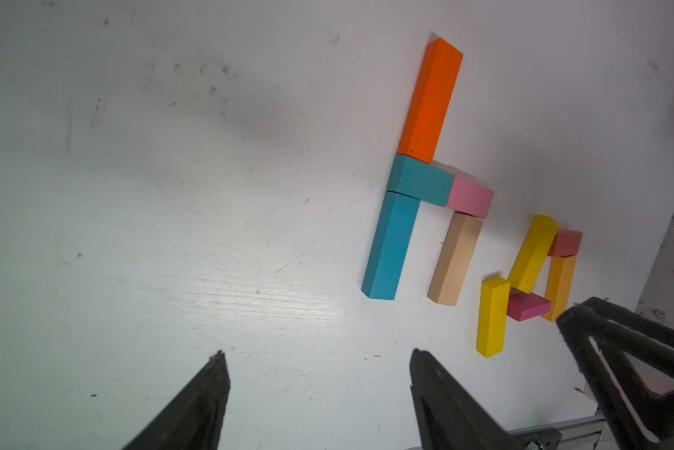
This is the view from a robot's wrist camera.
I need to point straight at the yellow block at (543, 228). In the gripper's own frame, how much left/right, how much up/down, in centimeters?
Move 26.2 cm right and 5.4 cm down.

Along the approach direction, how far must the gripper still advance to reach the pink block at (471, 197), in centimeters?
Close to 16.6 cm.

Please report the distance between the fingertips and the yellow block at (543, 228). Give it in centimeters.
Close to 33.4 cm.

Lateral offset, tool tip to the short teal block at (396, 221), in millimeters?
About 62 mm right.

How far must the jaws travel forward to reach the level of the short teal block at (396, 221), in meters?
0.131 m along the approach axis.

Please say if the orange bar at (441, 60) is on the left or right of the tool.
Right.

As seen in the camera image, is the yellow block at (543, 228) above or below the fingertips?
The yellow block at (543, 228) appears above the fingertips in the camera image.

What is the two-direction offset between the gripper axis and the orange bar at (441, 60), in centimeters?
Go 9.5 cm right and 10.5 cm up.

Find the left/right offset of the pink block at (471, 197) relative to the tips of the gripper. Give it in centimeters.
Roughly 14.4 cm right.

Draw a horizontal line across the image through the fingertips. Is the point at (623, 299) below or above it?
In the image, the point at (623, 299) is above the fingertips.

